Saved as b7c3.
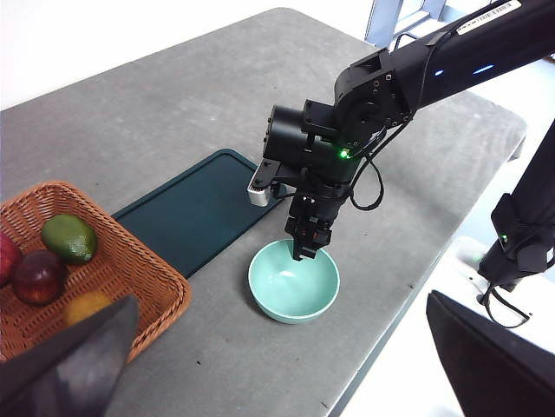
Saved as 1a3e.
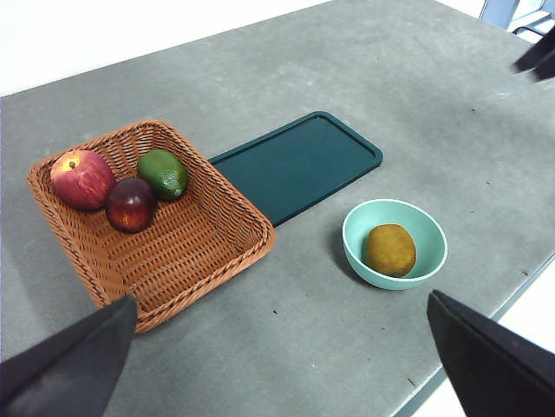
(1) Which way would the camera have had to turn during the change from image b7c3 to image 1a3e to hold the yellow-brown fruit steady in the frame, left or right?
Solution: Right.
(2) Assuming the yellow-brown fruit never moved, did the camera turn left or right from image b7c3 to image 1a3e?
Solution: Left.
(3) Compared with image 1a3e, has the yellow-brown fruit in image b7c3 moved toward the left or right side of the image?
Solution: Left.
